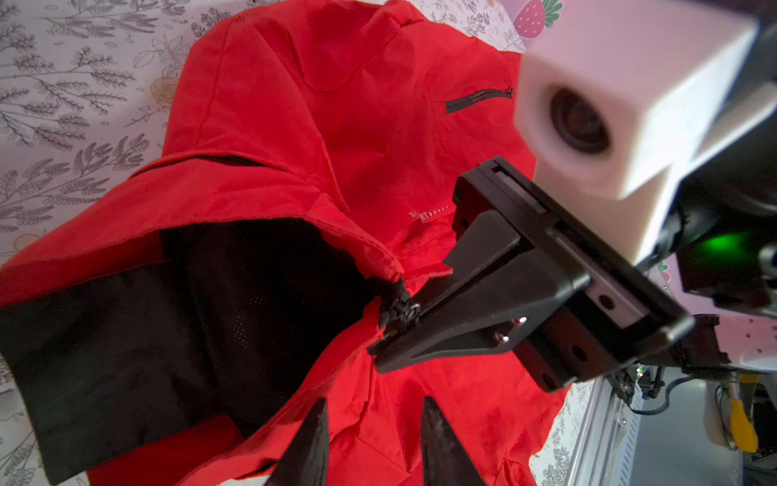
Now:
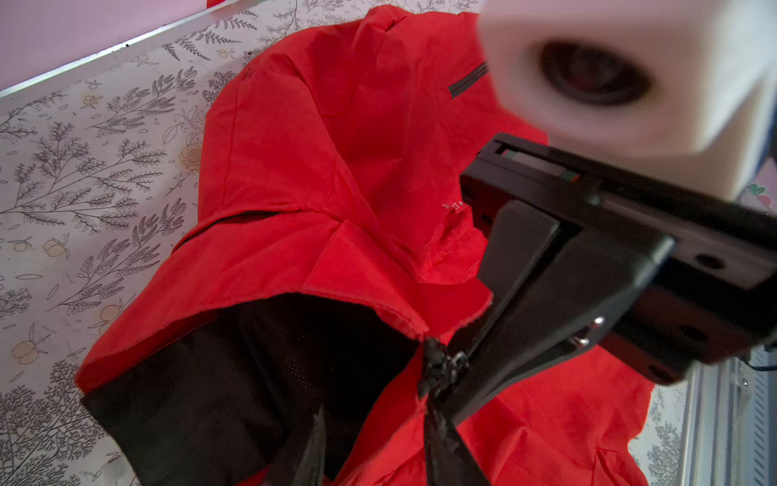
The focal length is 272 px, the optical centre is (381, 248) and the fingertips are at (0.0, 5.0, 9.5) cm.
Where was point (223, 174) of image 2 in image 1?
[201, 117]
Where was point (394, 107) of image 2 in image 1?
[390, 103]
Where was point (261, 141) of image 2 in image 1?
[247, 95]
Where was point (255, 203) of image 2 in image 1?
[240, 151]
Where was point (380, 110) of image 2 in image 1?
[376, 101]
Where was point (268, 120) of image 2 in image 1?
[258, 76]
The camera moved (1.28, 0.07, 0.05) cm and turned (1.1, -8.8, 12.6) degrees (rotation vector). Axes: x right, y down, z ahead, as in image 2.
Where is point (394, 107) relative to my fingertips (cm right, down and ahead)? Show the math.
In image 1: (390, 103)
Lens distortion: small, but non-square pixels can throw off triangulation
Estimated depth: about 28.6 cm
Right of the camera: about 1.4 cm
Down from the camera: about -13.9 cm
From the fingertips = (right, down, depth) - fingertips = (1.4, -13.9, 28.6) - (0.0, 5.0, 9.5) = (1.4, -18.9, 19.1) cm
Between the fingers? no
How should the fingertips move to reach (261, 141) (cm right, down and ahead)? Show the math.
In image 1: (247, 95)
Lens distortion: small, but non-square pixels can throw off triangulation
Estimated depth: about 18.5 cm
Right of the camera: about -8.2 cm
Down from the camera: about -6.8 cm
From the fingertips = (right, down, depth) - fingertips = (-8.2, -6.8, 18.5) - (0.0, 5.0, 9.5) = (-8.2, -11.8, 9.0) cm
Between the fingers? no
